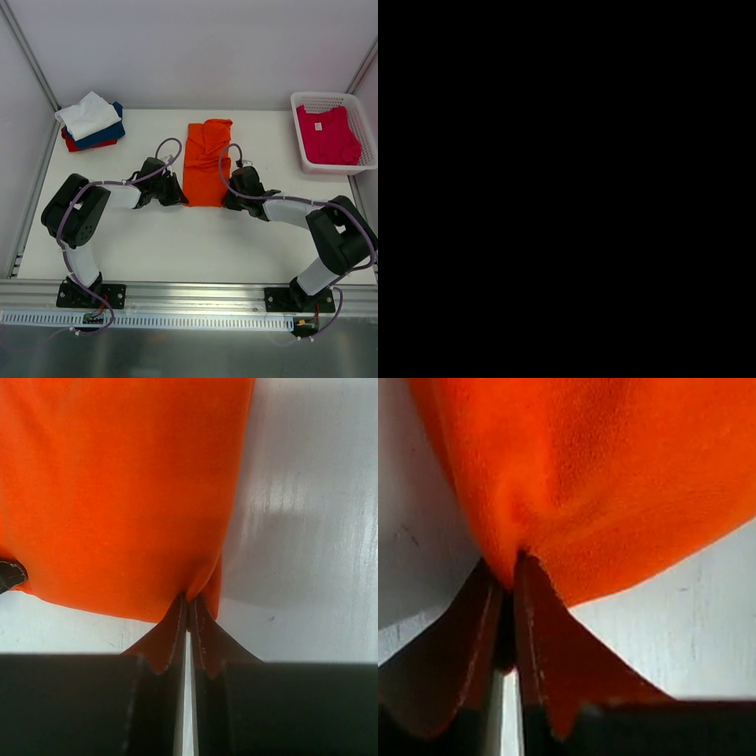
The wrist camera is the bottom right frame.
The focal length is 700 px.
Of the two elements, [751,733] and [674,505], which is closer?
[751,733]

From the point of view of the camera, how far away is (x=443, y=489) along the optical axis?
0.136 meters

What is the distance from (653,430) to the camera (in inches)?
5.62

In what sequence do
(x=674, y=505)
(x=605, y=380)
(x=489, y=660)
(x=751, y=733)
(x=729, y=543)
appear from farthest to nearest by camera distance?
(x=729, y=543), (x=674, y=505), (x=605, y=380), (x=489, y=660), (x=751, y=733)

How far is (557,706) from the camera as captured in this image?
7.4 cm

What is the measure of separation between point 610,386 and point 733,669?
0.144m

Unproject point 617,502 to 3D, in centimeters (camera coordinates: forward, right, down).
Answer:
(14.8, 1.0, -1.4)

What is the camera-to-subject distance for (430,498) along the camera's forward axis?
134 mm

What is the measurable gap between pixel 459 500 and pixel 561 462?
0.068 feet

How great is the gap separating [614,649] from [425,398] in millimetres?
99

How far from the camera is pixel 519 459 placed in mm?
126

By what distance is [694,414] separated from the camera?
0.492ft

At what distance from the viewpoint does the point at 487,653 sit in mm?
97

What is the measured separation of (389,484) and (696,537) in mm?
80

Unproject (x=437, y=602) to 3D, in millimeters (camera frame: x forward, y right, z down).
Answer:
(146, -28, 7)

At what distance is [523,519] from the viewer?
132 mm

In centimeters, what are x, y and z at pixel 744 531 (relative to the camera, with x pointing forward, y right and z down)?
(22.2, 5.3, -1.1)

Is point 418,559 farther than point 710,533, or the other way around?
point 710,533

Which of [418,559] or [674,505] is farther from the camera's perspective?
[674,505]

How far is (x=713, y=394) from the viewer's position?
0.499ft

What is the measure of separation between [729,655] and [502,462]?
14.4 centimetres

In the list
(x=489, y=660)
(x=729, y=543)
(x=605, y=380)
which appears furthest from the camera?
(x=729, y=543)

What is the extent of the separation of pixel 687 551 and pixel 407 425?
3.17 inches
